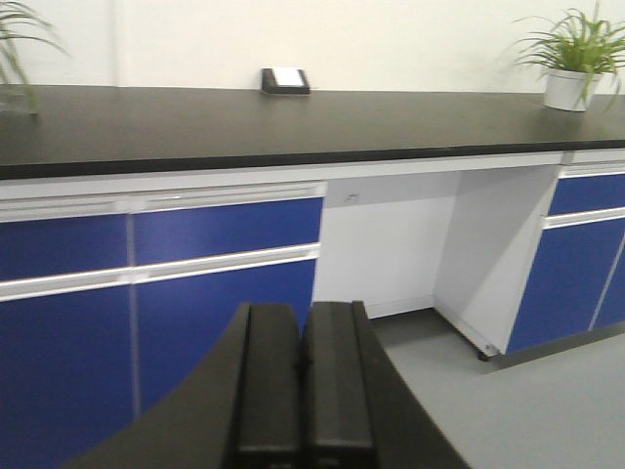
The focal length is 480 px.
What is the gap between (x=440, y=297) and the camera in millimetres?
1757

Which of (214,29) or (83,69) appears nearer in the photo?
(83,69)

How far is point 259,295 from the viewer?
1039 mm

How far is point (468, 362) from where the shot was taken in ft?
5.191

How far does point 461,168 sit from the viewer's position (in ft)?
3.727

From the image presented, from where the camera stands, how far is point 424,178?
5.100 ft

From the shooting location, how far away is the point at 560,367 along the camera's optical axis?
5.264ft

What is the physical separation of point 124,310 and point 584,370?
58.00 inches

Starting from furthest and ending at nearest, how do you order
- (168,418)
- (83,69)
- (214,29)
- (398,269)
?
(398,269)
(214,29)
(83,69)
(168,418)

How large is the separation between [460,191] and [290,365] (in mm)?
1607

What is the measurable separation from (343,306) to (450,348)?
5.466 ft

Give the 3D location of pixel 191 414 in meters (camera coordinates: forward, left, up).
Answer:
(0.076, 0.017, -0.031)

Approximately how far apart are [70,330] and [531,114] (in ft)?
4.708

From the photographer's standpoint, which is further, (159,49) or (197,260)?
(159,49)

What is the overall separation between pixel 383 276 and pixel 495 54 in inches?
39.61

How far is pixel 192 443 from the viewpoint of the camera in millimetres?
68

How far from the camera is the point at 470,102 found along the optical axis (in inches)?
66.49

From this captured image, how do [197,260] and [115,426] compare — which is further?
[115,426]

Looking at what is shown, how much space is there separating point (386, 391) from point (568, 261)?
158.3cm

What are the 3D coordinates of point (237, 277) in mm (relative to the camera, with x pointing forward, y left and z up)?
(1003, 132, -131)

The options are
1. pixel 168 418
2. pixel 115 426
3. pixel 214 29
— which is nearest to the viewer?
pixel 168 418

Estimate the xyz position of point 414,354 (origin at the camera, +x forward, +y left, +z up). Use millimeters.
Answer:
(1596, -373, -462)

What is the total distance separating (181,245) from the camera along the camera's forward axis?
0.927 m
